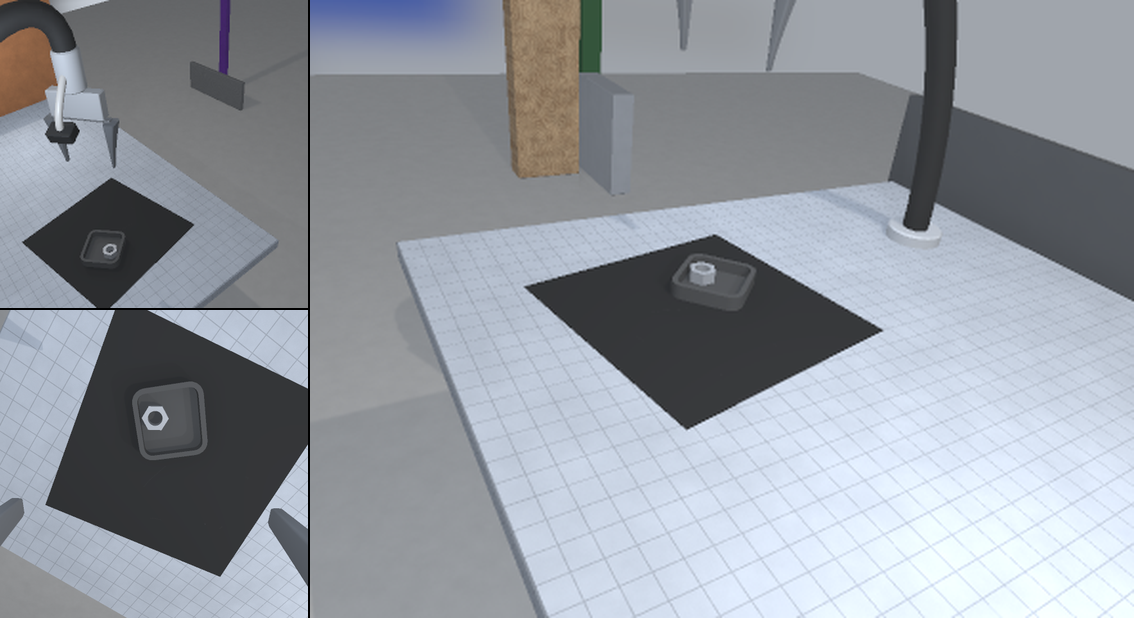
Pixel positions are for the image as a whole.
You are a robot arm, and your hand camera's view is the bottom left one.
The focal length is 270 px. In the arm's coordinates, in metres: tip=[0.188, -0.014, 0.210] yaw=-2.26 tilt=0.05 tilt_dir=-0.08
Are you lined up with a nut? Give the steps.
Nut: pixel (154, 425)
Going straight down, the gripper lands at: (155, 418)
Gap right in the image ≈ 0.001 m
Gap up in the image ≈ -0.009 m
Image right, in the arm's axes = (cos(yaw), sin(yaw)) = (cos(-2.26), sin(-2.26)) = (-0.636, -0.772)
Image up, in the arm's axes = (-sin(yaw), cos(yaw)) = (0.772, -0.636)
Move = gap right × image right + gap up × image up = 0.001 × (-0.636, -0.772) + (-0.009) × (0.772, -0.636) = (-0.008, 0.005) m
New position = tip + move = (0.188, -0.014) + (-0.008, 0.005) = (0.180, -0.009) m
Distance to move = √((-0.008)² + 0.005²) = 0.009 m
Lined up (within 0.02 m)? 0.009 < 0.02, so yes
